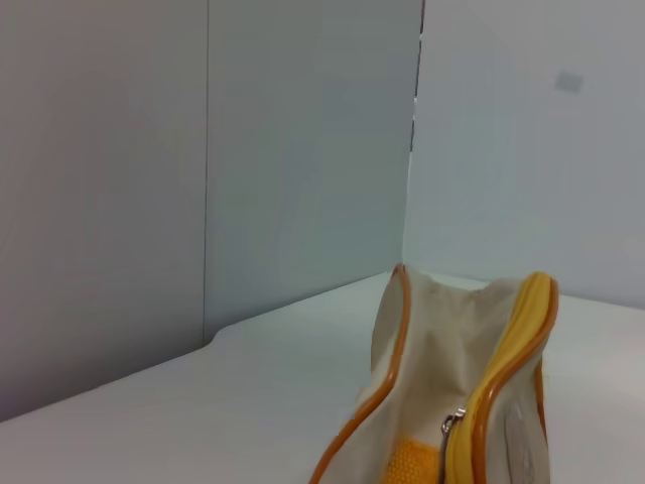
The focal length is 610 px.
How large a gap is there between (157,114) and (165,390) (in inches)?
8.83

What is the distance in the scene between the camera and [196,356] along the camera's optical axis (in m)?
0.520

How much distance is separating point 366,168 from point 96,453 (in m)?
0.537

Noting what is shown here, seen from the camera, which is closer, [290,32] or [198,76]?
[198,76]

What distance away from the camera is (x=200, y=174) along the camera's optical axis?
56.2 centimetres

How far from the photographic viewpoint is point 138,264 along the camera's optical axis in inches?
20.31

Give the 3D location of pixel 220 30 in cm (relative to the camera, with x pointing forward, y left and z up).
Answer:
(55.7, 8.6, 19.3)

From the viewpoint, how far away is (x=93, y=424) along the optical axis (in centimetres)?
39.5

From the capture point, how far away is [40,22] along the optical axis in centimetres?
41.5

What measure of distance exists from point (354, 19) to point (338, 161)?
0.167 meters

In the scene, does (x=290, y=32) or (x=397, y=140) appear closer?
(x=290, y=32)

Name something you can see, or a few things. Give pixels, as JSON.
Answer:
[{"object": "orange strap", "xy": [412, 465]}]

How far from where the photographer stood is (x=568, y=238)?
79.4cm

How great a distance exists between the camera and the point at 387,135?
84.1 centimetres

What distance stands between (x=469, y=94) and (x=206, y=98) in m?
0.427

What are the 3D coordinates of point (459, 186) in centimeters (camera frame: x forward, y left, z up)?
(86.8, -20.2, 8.3)

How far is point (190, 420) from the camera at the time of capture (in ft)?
1.331

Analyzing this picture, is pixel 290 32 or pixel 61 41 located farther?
pixel 290 32
